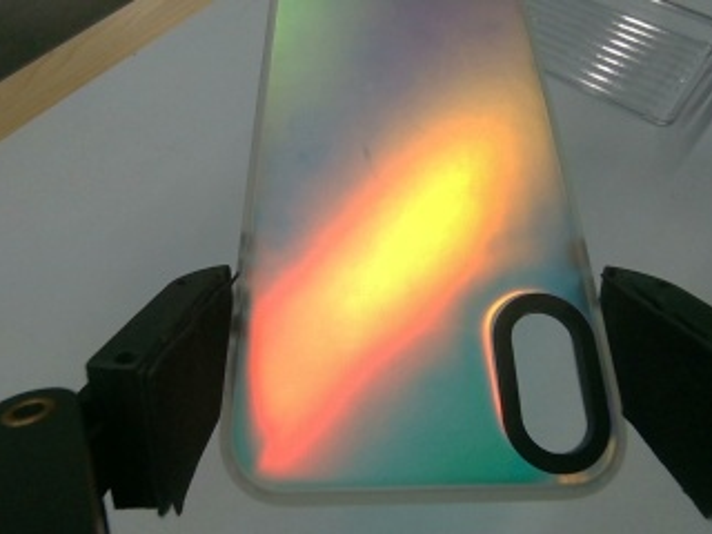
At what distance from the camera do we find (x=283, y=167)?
0.100 m

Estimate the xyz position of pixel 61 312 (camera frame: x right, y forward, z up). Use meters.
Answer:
(-0.168, 0.276, -0.026)

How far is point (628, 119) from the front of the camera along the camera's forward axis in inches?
12.32

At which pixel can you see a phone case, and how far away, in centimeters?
(414, 243), 9.1 centimeters

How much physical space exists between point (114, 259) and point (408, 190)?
24.9cm

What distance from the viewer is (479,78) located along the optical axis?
0.363ft

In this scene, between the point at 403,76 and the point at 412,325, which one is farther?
the point at 403,76

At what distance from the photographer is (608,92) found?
1.060 feet

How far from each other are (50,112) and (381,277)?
372 millimetres

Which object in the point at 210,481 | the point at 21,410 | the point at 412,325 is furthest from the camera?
the point at 210,481

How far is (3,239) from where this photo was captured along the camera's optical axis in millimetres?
304

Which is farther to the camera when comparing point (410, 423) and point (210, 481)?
point (210, 481)

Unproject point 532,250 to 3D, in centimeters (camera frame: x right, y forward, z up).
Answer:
(3.2, 8.8, 0.3)

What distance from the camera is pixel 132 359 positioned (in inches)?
2.64

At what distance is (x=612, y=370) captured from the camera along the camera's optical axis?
0.282 ft

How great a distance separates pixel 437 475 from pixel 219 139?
0.299 meters

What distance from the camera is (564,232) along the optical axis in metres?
0.089

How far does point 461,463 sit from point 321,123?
75 mm
